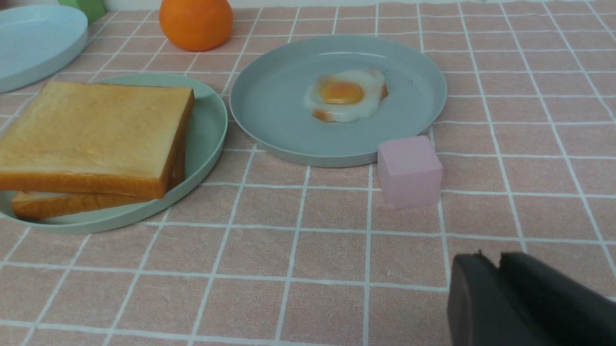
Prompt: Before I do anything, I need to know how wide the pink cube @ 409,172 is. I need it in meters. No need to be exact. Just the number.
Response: 0.04

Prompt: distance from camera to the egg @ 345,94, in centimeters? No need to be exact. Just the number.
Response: 39

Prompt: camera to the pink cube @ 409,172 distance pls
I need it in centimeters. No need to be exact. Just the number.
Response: 28

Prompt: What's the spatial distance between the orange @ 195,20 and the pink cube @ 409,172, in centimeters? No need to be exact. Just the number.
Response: 29

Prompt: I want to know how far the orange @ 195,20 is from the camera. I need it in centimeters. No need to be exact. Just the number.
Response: 45

